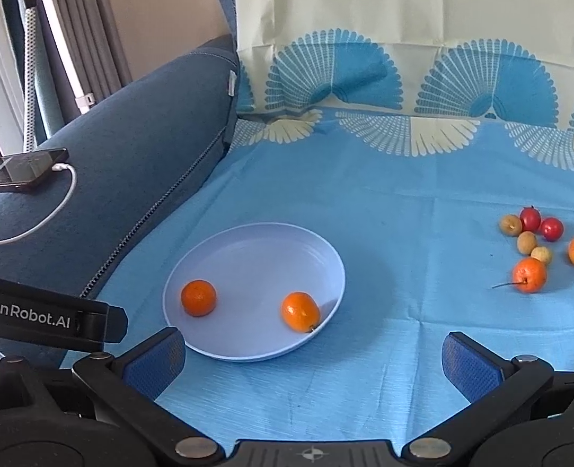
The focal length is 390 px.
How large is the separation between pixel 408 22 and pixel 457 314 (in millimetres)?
514

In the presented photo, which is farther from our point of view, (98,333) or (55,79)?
(55,79)

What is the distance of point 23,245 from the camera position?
357 millimetres

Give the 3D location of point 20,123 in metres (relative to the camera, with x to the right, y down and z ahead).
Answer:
(-0.825, -0.336, 0.992)

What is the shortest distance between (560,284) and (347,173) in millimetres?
349

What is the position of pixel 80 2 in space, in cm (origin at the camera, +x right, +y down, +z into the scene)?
(-57.0, -62.2, 83.8)

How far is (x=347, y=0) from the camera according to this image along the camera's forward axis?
62.2cm

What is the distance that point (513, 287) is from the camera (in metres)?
0.384

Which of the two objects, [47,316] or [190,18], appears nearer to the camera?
[47,316]

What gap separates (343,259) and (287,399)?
0.188 metres

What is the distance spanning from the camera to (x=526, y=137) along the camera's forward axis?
0.576 m

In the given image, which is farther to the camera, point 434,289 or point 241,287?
point 241,287

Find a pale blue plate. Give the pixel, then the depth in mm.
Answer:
[261,245], 486 mm

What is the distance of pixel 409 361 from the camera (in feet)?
1.128

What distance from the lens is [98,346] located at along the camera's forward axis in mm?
155

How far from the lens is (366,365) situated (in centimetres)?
35.1

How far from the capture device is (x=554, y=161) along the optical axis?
21.40 inches

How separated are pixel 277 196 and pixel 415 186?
0.202 metres
